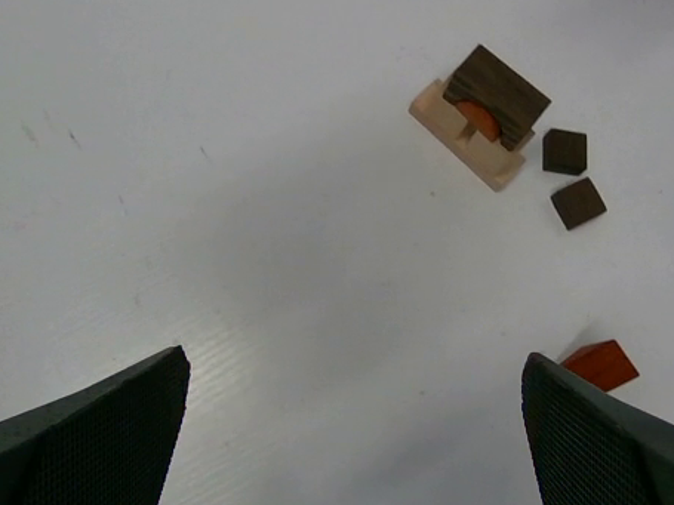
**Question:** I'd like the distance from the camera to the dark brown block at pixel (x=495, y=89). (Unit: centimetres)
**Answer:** 35.8 cm

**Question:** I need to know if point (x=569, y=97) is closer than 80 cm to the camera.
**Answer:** yes

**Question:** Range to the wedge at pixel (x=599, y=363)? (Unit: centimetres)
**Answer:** 36.7 cm

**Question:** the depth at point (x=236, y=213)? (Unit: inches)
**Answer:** 15.9 in

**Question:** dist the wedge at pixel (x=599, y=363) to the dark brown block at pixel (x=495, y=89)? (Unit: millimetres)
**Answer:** 189 mm

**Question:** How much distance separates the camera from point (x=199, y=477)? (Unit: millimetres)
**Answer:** 357 mm

